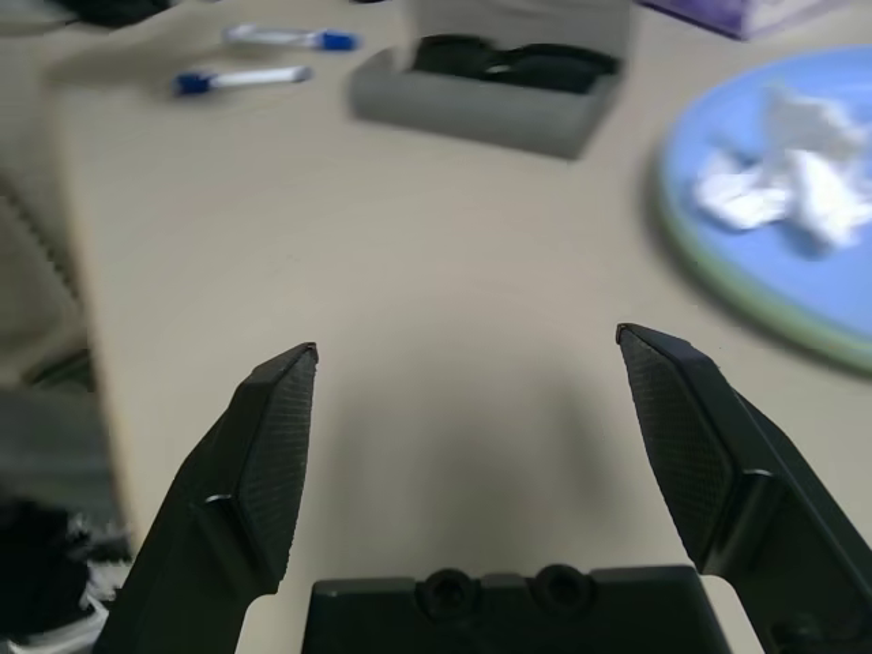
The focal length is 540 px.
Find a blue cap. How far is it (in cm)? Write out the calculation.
Location: (331, 40)
Edges: (319, 39), (358, 42)
Size in pixels = √((358 − 319)² + (42 − 39)²) = 39 px
Actual size ≈ 3.1 cm
Depth = focal length × actual size / size in pixels = 540 × 3.1 / 39 = 42.9 cm
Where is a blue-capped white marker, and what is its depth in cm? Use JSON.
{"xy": [243, 34], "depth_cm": 44.9}
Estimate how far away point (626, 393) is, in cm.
19.4
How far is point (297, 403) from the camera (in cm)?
11.5
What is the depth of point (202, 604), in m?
0.08
